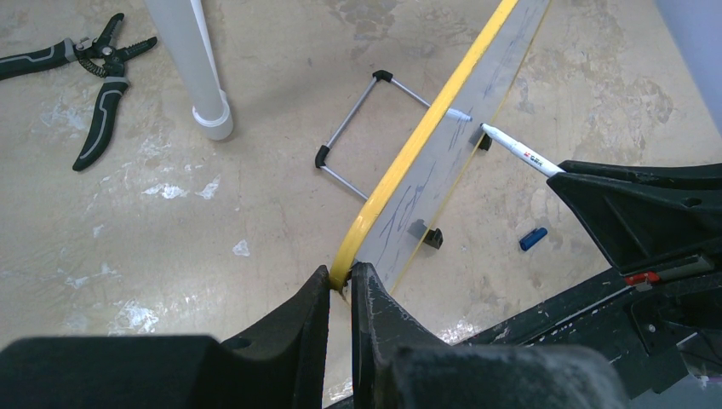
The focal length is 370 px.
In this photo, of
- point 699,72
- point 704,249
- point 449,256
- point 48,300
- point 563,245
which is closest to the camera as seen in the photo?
point 704,249

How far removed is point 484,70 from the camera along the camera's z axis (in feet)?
0.573

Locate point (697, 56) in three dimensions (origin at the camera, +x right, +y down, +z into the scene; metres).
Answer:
(0.587, -0.268, 0.642)

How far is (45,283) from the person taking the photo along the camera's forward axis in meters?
0.326

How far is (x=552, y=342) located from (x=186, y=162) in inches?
18.34

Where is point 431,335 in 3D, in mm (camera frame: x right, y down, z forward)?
(15, 29, 83)

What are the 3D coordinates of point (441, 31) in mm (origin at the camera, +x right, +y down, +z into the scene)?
(102, -241, 496)

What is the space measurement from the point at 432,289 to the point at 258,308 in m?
0.191

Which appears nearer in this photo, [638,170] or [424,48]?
[638,170]

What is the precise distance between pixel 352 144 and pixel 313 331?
354mm

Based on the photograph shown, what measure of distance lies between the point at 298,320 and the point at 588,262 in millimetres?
501

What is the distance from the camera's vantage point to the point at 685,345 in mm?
482

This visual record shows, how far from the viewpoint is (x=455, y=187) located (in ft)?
1.479

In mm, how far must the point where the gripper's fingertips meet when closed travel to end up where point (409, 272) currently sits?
277

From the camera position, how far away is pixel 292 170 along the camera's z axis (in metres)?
0.404

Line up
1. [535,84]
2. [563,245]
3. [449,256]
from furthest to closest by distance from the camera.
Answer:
[535,84] > [563,245] > [449,256]

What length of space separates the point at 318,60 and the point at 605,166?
12.93 inches

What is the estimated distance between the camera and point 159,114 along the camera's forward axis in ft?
1.249

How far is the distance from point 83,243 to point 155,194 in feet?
0.248

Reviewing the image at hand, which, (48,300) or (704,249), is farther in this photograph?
(48,300)

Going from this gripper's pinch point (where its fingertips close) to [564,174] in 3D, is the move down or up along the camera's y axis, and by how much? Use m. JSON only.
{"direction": "up", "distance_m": 0.048}

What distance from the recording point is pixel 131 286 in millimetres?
342

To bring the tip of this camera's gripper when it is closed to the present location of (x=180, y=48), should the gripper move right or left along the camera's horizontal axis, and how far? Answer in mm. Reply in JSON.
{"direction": "left", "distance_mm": 115}

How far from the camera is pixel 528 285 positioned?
1.477 ft

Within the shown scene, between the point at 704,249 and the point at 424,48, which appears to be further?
the point at 424,48

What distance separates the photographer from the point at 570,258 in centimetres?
47.4

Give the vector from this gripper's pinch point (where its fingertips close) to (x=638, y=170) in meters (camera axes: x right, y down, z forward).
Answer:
(0.189, -0.049, 0.093)
